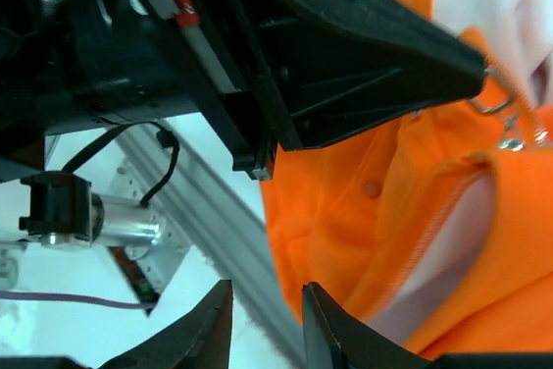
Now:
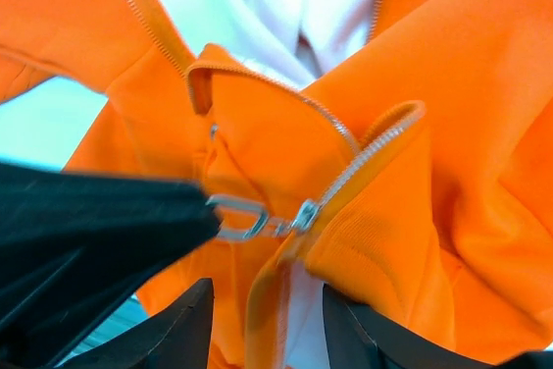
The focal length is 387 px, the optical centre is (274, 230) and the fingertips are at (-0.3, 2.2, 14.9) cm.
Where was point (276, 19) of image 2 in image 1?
[532, 37]
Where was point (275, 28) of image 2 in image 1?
[526, 44]
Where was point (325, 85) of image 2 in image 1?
[546, 112]
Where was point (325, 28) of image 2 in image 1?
out of view
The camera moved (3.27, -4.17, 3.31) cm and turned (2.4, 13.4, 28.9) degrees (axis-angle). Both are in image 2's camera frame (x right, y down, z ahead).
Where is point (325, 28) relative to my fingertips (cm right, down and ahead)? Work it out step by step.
In image 1: out of view, so can't triangulate
Estimated depth ≈ 24.6 cm
Right of the camera = (x - centre x) × depth / focal length = (325 - 274) × 24.6 / 387 = 3.2 cm
Down from the camera = (y - centre y) × depth / focal length = (28 - 230) × 24.6 / 387 = -12.8 cm
From the fingertips = (right, down, depth) - fingertips = (3.2, -12.8, 24.6) - (-0.3, 2.2, 14.9) = (3.5, -15.0, 9.7) cm
Between the fingers? no
